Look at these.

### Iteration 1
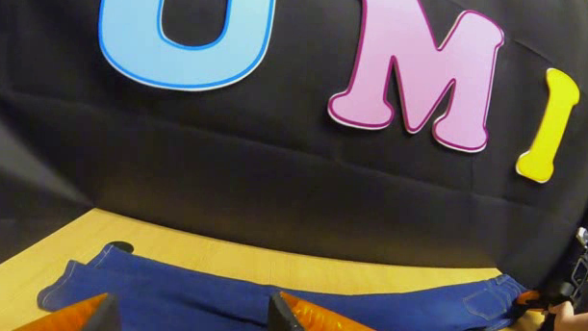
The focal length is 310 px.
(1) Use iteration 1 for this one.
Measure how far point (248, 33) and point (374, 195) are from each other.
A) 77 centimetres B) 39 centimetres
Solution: B
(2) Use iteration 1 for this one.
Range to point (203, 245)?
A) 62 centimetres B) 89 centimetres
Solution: A

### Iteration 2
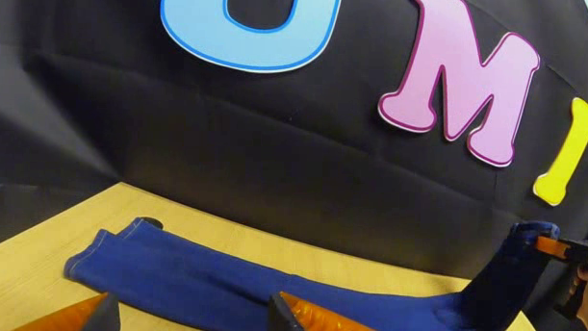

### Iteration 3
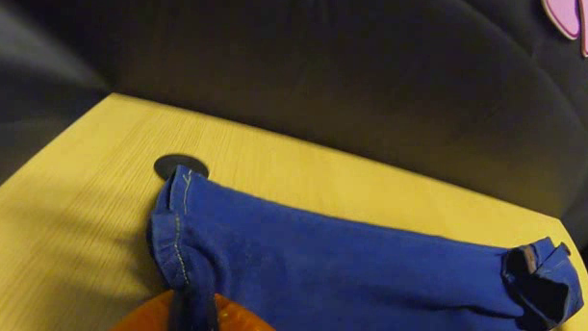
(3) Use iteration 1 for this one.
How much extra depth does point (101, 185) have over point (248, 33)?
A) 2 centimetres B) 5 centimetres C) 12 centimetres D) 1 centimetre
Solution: C
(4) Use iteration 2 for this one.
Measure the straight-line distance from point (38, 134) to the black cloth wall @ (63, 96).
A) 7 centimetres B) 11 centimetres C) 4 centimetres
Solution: B
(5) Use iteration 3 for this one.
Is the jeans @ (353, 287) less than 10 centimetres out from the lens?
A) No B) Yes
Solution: A
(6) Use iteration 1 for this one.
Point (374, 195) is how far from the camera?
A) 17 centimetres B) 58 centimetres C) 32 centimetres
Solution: B
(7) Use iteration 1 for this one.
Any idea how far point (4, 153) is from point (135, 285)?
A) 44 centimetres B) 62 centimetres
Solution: A
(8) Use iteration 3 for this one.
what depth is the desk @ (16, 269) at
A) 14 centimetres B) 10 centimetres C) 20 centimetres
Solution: A
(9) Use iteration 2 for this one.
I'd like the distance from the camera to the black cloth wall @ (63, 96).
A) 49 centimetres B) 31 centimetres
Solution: A
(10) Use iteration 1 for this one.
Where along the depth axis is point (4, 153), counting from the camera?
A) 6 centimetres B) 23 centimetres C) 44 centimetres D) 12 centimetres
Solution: C
